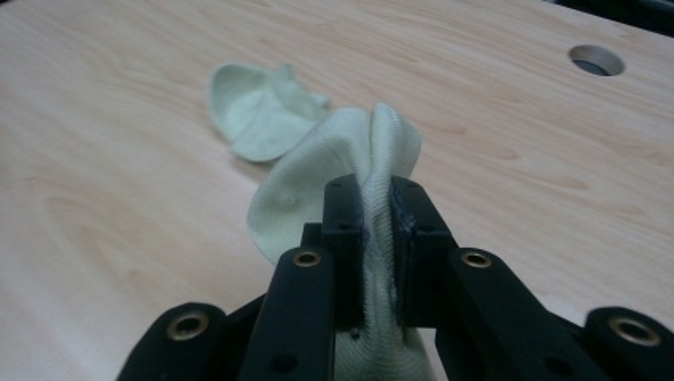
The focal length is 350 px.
> Work out how far pixel (396,177) is from the camera's viewpoint.
Roughly 98 mm
> What is the Euclidean distance between pixel (224,118) and pixel (587,89)?
Roughly 314 mm
> If I'm looking through this camera, how far away is pixel (224,118)?
Roughly 271 mm
> What's the z-distance of pixel (286,46) from the camera?
Roughly 334 mm
> What's the range from the camera to pixel (234,30)?
Roughly 349 mm
> Can you tell if pixel (62,91) is more than 700 mm away from the camera? True or false?
False
